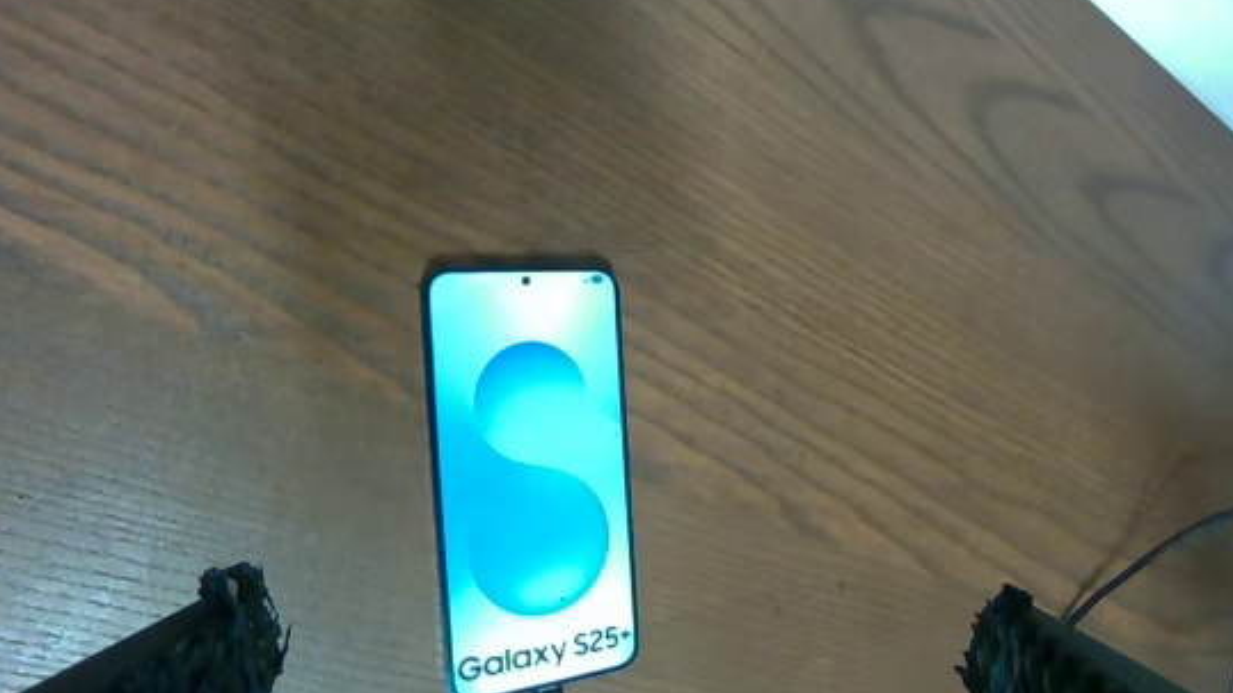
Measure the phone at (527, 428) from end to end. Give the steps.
Actual size: about 15.9 cm
Edges: (517, 259), (544, 685)
Size in pixels = sqrt((544 - 517)^2 + (685 - 259)^2) = 427 px
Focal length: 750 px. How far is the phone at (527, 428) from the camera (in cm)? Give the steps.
Distance = focal length * actual size / size in pixels = 750 * 15.9 / 427 = 27.9 cm
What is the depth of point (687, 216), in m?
0.31
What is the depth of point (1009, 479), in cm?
40.2
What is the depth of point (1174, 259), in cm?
47.0
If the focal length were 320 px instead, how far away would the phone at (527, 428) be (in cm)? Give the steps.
Distance = focal length * actual size / size in pixels = 320 * 15.9 / 427 = 11.9 cm
